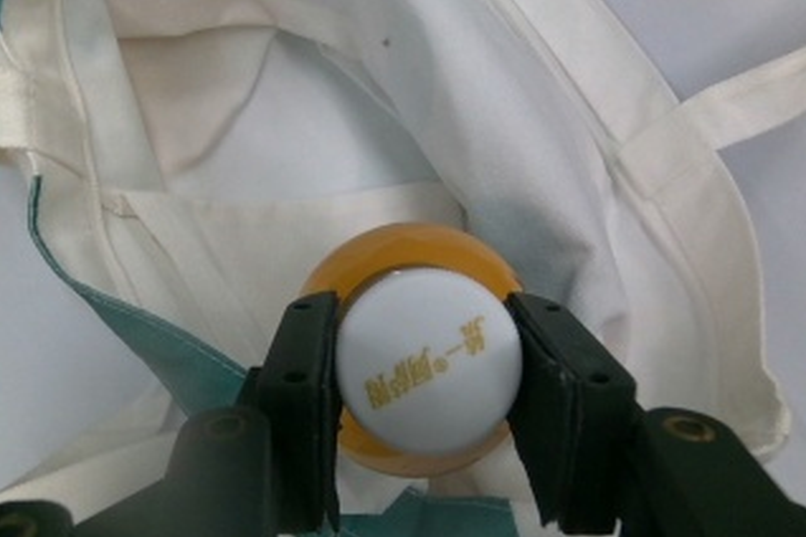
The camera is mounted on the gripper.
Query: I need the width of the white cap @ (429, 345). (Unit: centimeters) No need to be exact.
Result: 3 centimeters
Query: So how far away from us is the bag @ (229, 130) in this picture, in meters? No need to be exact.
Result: 0.25 meters
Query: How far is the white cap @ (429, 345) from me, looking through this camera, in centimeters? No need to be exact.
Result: 9 centimeters
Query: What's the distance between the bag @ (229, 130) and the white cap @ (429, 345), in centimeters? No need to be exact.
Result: 20 centimeters
